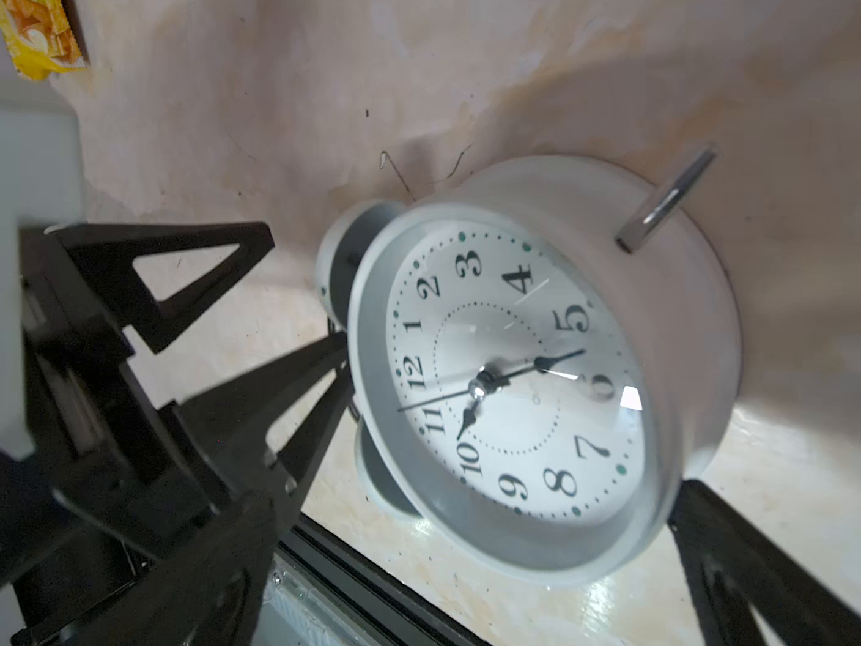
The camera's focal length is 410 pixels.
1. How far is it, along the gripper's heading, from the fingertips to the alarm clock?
About 2.1cm.
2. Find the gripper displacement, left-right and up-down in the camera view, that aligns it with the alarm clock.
Just 1.6cm right and 2.9cm up.
